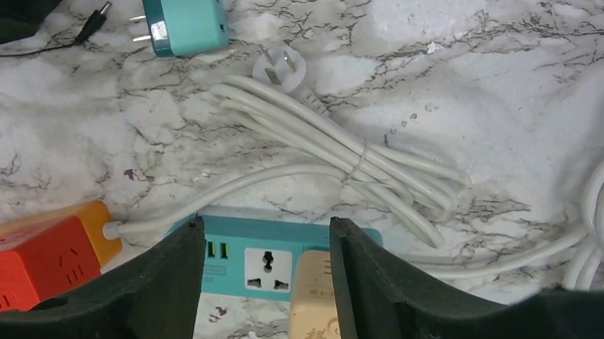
1. Moving leftward in the image from the plug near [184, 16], is the gripper heading toward or away from the red cube socket?
toward
2. Which way should the plug slide to get closer to the centre of the photo, left or right?
right
3. If you kept only the pixel columns with index above width / 2, would the red cube socket still be visible?
no
4. Treated as a south-up map, would the red cube socket lie to the north of the plug?
yes
